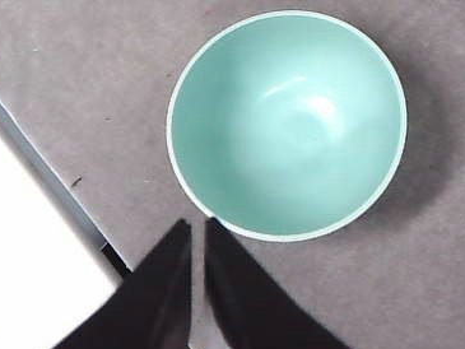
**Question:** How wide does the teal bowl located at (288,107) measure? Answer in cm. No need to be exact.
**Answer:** 12cm

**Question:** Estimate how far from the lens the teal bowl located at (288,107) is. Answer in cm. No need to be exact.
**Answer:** 34cm

